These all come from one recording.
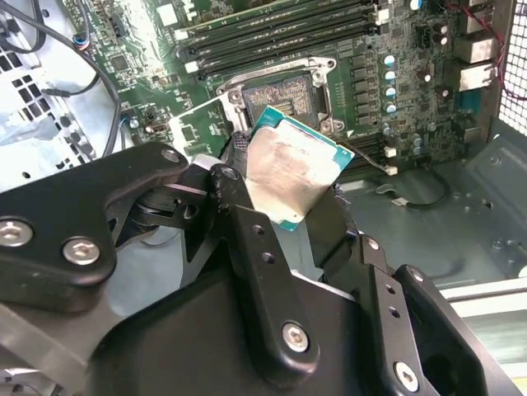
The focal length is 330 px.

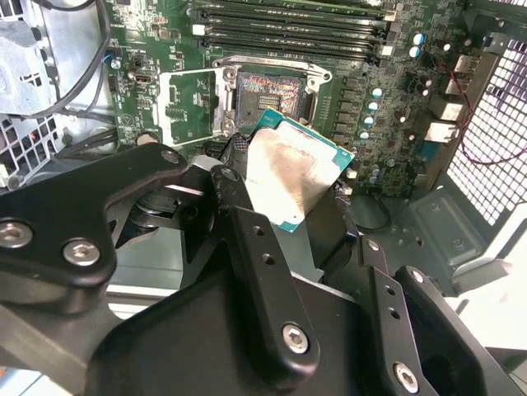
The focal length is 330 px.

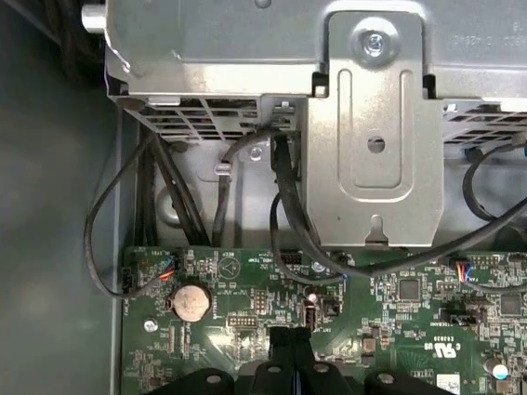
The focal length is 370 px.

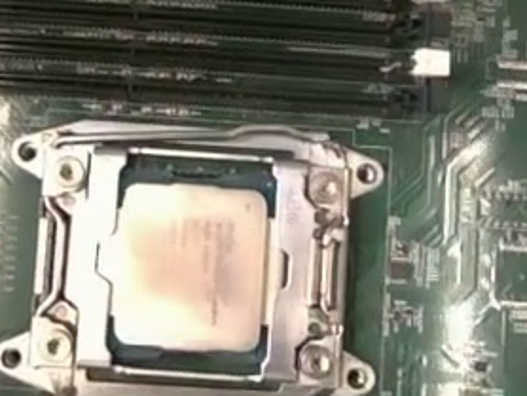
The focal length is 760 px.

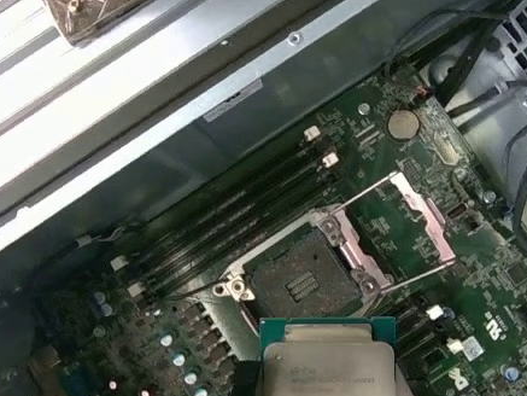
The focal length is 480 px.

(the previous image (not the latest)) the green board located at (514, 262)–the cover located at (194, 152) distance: 0.095 m.
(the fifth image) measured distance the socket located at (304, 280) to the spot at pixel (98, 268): 0.137 m.
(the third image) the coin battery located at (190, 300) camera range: 0.202 m.
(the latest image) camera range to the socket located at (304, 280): 0.309 m.
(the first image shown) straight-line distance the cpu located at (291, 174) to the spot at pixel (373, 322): 0.079 m.
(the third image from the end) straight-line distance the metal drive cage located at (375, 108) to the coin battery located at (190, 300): 0.139 m.
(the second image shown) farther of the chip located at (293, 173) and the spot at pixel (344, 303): The chip located at (293, 173).
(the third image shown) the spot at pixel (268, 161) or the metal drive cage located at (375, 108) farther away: The spot at pixel (268, 161).
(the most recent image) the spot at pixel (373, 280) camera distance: 0.301 m.
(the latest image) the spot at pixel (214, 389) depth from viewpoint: 0.312 m.
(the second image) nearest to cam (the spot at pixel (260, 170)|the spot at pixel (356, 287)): The spot at pixel (356, 287).
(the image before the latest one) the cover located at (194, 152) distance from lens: 0.203 m.
